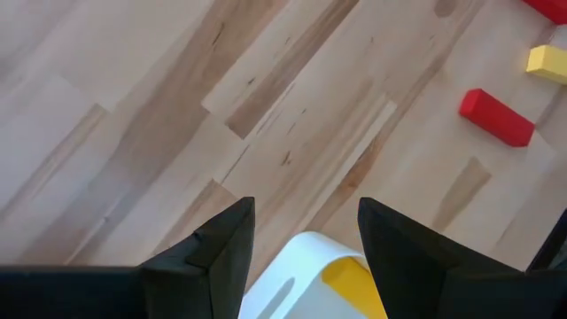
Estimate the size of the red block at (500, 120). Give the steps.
Real size ≈ 8.0 cm
Edge pixels: (464, 97), (530, 139)
Size in the image = √((530 - 464)² + (139 - 97)²) = 78 px
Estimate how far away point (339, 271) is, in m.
0.23
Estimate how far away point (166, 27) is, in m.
0.22
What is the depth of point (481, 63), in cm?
28.2
